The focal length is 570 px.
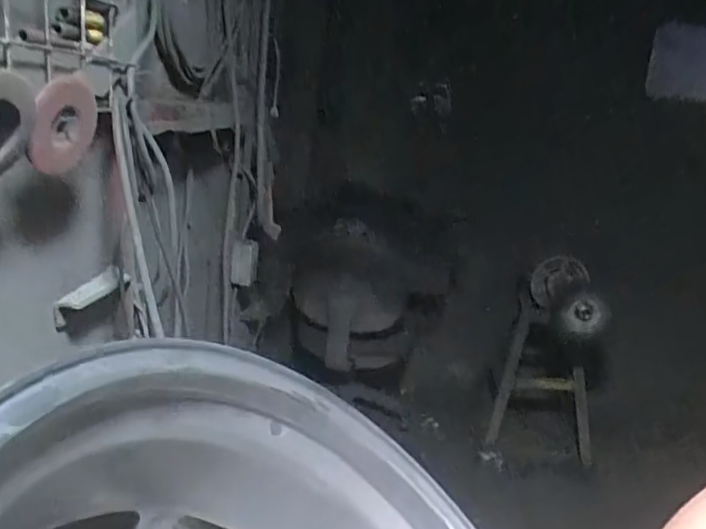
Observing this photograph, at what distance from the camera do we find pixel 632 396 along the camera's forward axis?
77.14 inches

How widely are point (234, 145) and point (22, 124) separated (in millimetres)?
716

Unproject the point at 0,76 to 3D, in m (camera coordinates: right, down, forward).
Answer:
(-0.264, -0.140, 0.429)

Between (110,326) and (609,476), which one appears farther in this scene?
(609,476)

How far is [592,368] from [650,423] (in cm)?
25.7

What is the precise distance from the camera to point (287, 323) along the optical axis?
5.569 ft

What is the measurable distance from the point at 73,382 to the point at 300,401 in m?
0.21

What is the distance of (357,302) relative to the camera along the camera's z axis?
6.053 feet

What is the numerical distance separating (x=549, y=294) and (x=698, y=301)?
21.08 inches

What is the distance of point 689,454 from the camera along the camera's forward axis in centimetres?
195.6

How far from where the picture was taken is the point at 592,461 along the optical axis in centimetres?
193.1

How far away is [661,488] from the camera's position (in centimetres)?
193.3

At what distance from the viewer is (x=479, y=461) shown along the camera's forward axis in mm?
1900

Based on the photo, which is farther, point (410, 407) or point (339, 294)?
point (410, 407)

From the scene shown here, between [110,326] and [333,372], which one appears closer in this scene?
[110,326]

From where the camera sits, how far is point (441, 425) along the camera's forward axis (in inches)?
82.33

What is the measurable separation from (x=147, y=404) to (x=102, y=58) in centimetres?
40.4

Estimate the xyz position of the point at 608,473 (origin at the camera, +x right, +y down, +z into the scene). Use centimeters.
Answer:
(86.0, 70.4, 192.9)

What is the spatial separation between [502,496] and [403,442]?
0.37m

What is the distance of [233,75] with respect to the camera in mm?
1154

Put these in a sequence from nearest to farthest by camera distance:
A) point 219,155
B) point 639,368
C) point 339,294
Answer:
1. point 219,155
2. point 339,294
3. point 639,368

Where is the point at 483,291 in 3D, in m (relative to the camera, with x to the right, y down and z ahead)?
(0.470, 0.099, 2.075)

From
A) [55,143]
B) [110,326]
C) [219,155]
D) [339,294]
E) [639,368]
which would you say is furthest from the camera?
[639,368]
